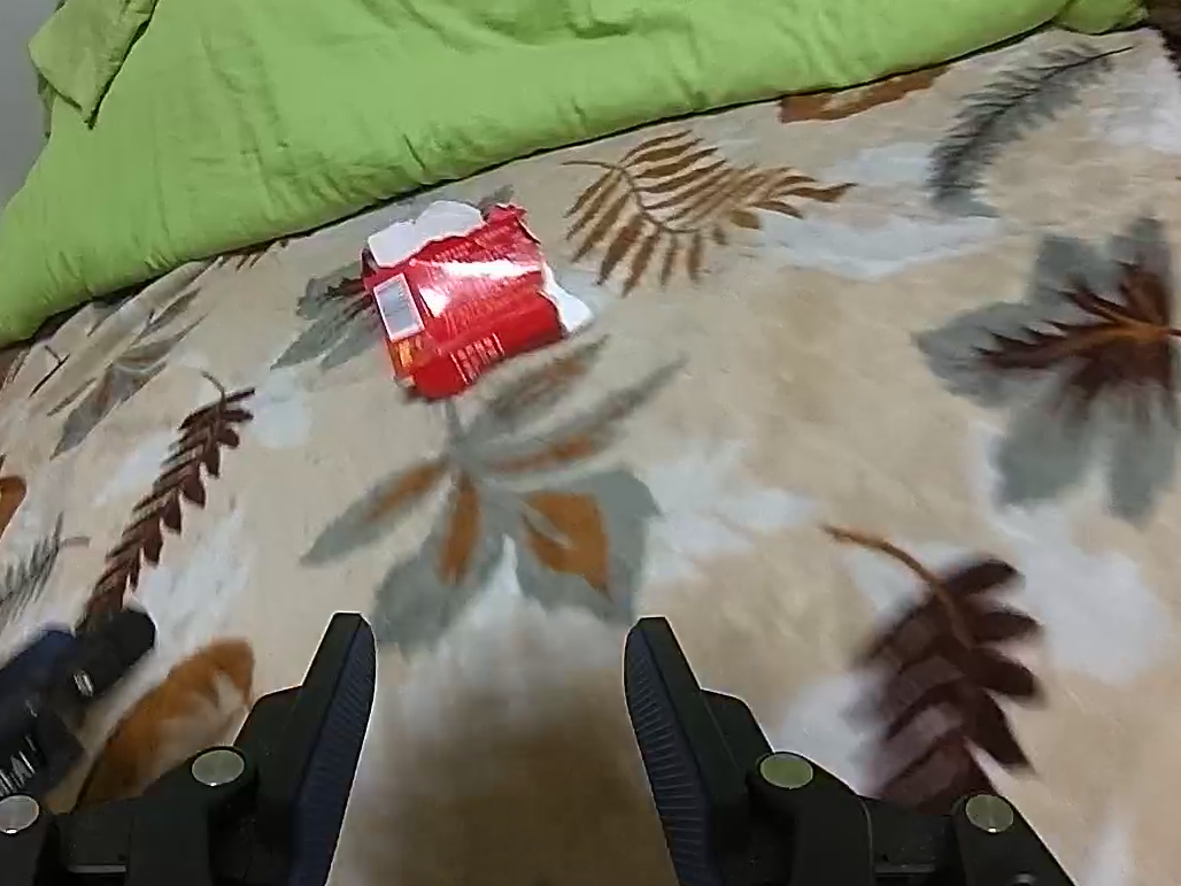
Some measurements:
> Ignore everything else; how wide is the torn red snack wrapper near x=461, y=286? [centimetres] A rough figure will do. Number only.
8
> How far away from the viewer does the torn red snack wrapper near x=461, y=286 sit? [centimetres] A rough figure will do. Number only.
32
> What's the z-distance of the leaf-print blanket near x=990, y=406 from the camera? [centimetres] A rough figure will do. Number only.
20
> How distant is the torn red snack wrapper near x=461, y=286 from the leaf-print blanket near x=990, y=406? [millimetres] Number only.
229
